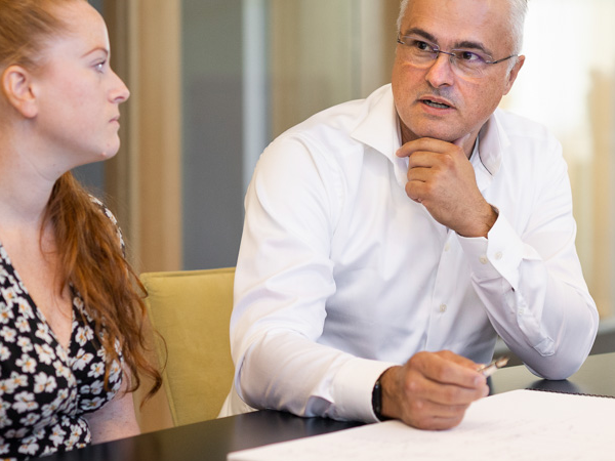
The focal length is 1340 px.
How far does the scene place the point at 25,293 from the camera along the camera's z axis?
185 cm

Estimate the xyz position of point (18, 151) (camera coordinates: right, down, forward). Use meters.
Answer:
(-0.42, -0.12, 1.94)

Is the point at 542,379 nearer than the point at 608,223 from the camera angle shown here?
Yes

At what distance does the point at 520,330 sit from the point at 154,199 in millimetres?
3090

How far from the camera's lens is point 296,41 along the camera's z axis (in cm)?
521

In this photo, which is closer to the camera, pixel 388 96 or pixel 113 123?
pixel 113 123

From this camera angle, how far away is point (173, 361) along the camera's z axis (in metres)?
2.25

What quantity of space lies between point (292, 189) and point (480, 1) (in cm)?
46

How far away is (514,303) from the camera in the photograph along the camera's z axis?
2068mm

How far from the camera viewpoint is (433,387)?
1631mm

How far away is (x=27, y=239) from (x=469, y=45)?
32.8 inches

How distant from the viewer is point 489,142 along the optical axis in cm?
243

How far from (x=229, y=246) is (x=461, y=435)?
369 cm

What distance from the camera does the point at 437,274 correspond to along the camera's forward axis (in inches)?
89.3

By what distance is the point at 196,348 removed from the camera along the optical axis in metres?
2.27

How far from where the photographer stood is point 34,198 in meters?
1.95

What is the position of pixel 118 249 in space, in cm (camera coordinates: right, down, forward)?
(-29, 3, 204)

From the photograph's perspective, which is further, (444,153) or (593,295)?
(593,295)

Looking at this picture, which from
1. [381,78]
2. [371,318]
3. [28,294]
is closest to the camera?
[28,294]

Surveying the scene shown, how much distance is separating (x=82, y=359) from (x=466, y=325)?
712 millimetres

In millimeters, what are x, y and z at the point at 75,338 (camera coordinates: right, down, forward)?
(-329, 153, 1901)

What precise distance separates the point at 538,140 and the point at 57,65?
0.96 metres

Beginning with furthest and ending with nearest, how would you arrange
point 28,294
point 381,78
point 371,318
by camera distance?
point 381,78 > point 371,318 > point 28,294
